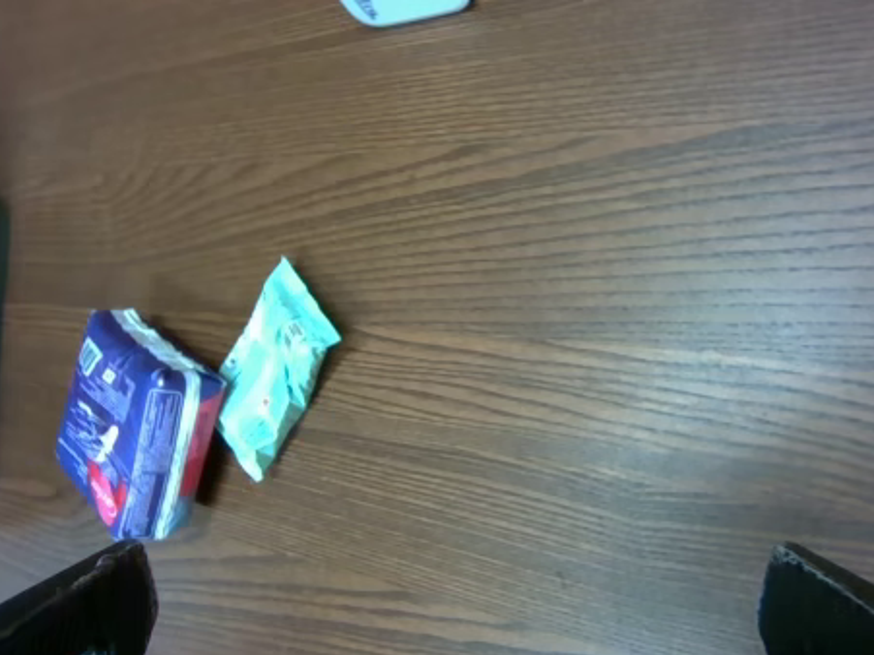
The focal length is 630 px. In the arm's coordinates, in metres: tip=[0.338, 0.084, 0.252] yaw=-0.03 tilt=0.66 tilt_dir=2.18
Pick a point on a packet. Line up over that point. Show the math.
Packet: pixel (272, 365)
Going straight down, the gripper lands at: (665, 451)
Offset right in the image ≈ -0.248 m
Offset up in the image ≈ 0.050 m
Image right, in the arm's axes = (cos(yaw), sin(yaw)) = (cos(-0.03), sin(-0.03)) = (1.000, -0.030)
Image up, in the arm's axes = (-sin(yaw), cos(yaw)) = (0.030, 1.000)
Move = offset right × image right + offset up × image up = -0.248 × (1.000, -0.030) + 0.050 × (0.030, 1.000) = (-0.246, 0.057) m
New position = tip + move = (0.338, 0.084) + (-0.246, 0.057) = (0.092, 0.141) m
Length of the move = √((-0.246)² + 0.057²) = 0.253 m
Lined up before the move (within 0.02 m)? 0.253 ≥ 0.02, so no
